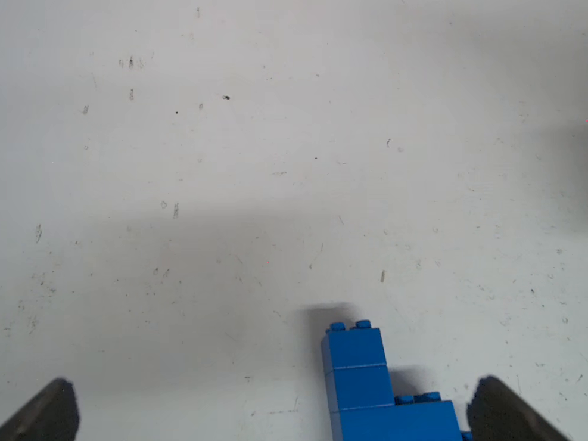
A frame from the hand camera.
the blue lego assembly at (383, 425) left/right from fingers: 5.9 centimeters right.
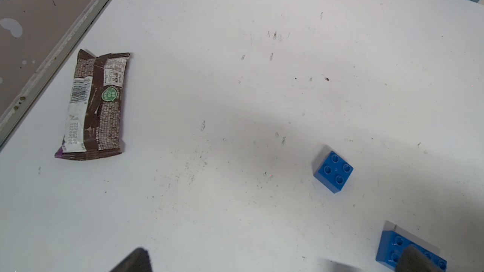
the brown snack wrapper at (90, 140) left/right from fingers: 19.3 centimeters left.
